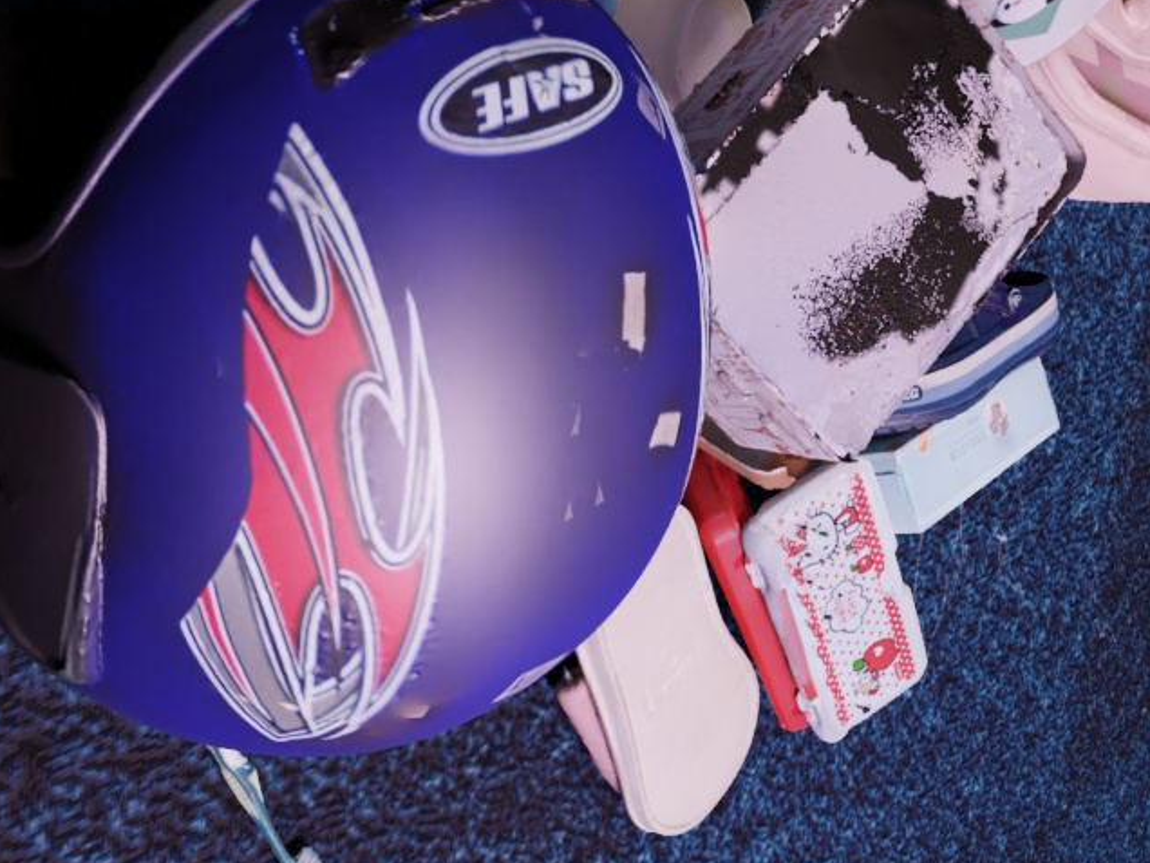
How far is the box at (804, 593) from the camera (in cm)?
91.7
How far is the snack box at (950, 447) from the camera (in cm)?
97.8
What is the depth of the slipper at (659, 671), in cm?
87.4
